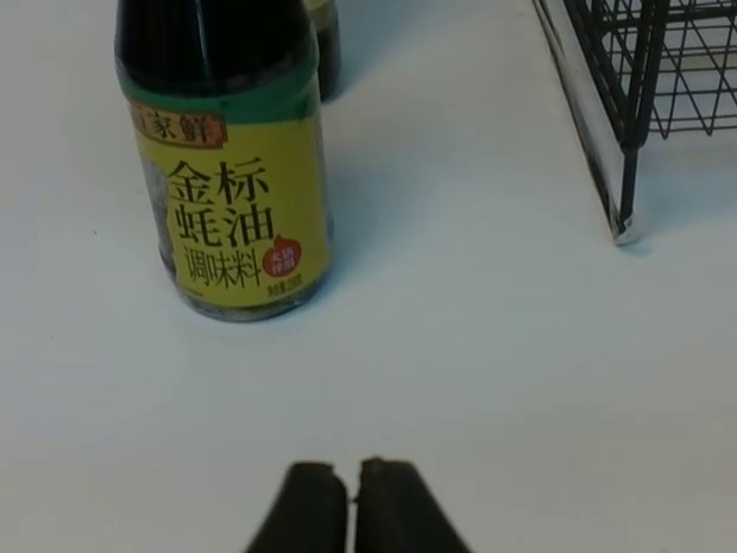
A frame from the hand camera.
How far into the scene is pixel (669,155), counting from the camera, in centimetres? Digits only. 39.8
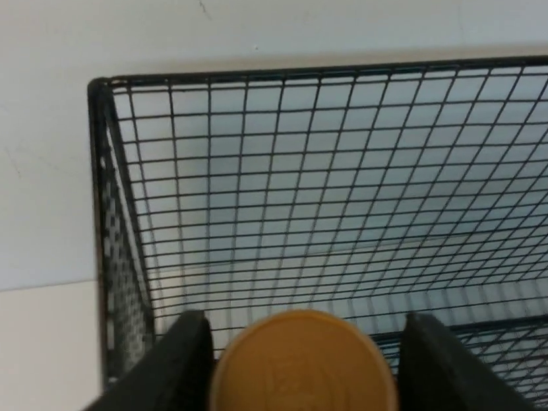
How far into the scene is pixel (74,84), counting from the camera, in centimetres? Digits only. 26.5
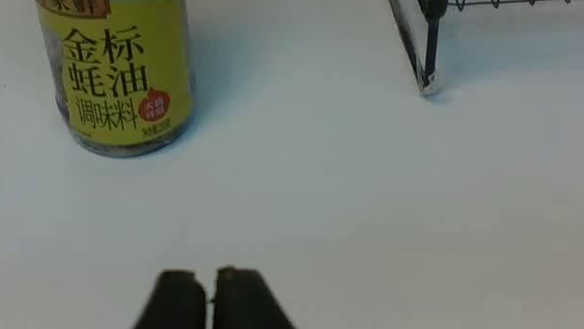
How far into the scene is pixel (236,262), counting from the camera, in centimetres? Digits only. 30.1
